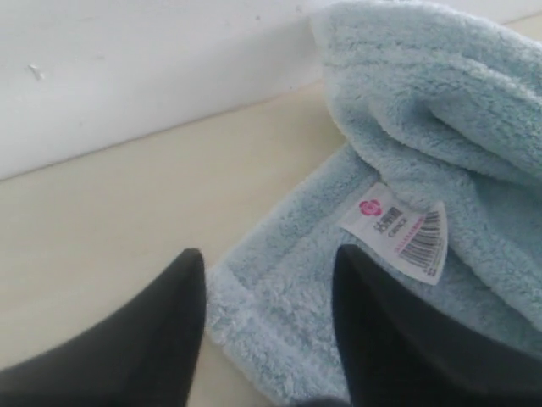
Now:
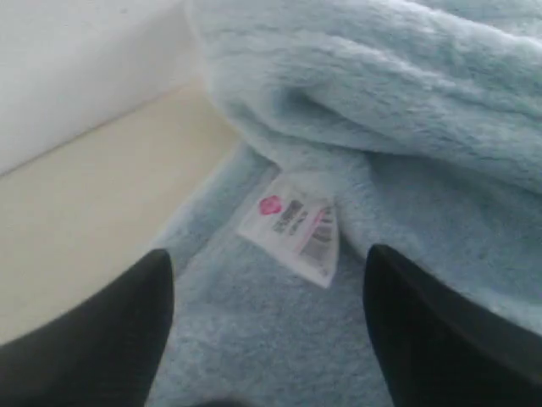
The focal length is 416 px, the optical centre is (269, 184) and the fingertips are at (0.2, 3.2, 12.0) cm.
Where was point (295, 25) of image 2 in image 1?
[434, 45]
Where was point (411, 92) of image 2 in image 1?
[534, 119]
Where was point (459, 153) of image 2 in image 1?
out of view
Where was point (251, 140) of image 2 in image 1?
[358, 147]
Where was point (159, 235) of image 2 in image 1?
[269, 215]
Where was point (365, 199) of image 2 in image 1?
[473, 212]
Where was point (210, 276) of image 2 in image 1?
[317, 258]
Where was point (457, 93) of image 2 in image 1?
out of view
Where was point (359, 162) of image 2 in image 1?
[466, 179]
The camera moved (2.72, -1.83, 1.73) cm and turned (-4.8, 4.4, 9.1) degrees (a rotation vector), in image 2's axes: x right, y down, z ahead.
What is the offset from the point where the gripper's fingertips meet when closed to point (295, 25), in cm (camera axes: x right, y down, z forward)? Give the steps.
In image 1: (434, 45)
Lens distortion: small
With the camera's turn undone = (434, 45) rotated by (4.8, -4.4, -9.1) degrees = (376, -13)
Disparity in x = 376 - 295 = 81 px
Pixels from centre = 376 - 269 = 107 px
Depth = (focal length * move right - pixels from centre * move ahead) / disparity = (416 * 2.72 - 107 * 1.73) / 81 = (1131.52 - 185.11) / 81 = 946.41 / 81 = 11.7 cm
Right of the camera = (x - centre x) * depth / focal length = (295 - 269) * 11.7 / 416 = 0.7 cm
Down from the camera = (y - centre y) * depth / focal length = (25 - 184) * 11.7 / 416 = -4.5 cm
Offset = (right, down, depth) - fingertips = (0.7, -4.5, 11.7) - (0.2, 3.2, 12.0) = (0.5, -7.7, -0.3) cm
Would closing now pinch that exact spot? no
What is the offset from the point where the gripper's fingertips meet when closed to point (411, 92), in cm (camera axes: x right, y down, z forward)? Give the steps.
In image 1: (534, 119)
Lens distortion: small
With the camera's turn undone = (534, 119) rotated by (4.8, -4.4, -9.1) degrees = (480, 49)
Disparity in x = 480 - 411 = 69 px
Pixels from centre = 480 - 269 = 211 px
Depth = (focal length * move right - pixels from centre * move ahead) / disparity = (416 * 2.72 - 211 * 1.73) / 69 = (1131.52 - 365.03) / 69 = 766.49 / 69 = 11.1 cm
Right of the camera = (x - centre x) * depth / focal length = (411 - 269) * 11.1 / 416 = 3.8 cm
Down from the camera = (y - centre y) * depth / focal length = (92 - 184) * 11.1 / 416 = -2.5 cm
Offset = (right, down, depth) - fingertips = (3.8, -2.5, 11.1) - (0.2, 3.2, 12.0) = (3.6, -5.7, -0.9) cm
Would closing now pinch that exact spot? no
